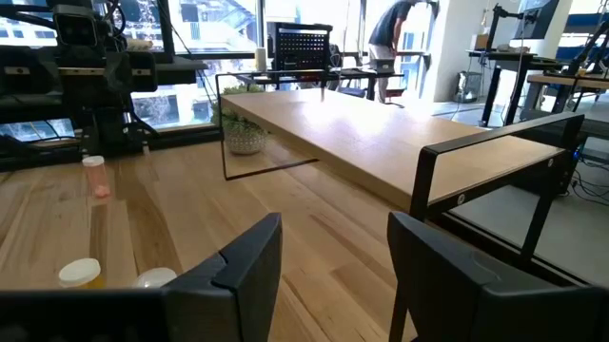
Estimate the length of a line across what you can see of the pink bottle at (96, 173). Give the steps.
Actual size ≈ 6.5 cm
Opposite edges: (92, 157), (103, 197)
Size in the image = sqrt((103 - 92)^2 + (197 - 157)^2) = 41 px
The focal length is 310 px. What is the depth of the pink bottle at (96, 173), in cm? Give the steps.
Distance = focal length * actual size / size in the image = 310 * 6.5 / 41 = 49.1 cm
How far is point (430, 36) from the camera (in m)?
4.754
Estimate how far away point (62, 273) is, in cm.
23.9
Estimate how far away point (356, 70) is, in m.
3.008
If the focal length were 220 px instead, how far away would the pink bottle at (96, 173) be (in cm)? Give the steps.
Distance = focal length * actual size / size in the image = 220 * 6.5 / 41 = 34.9 cm
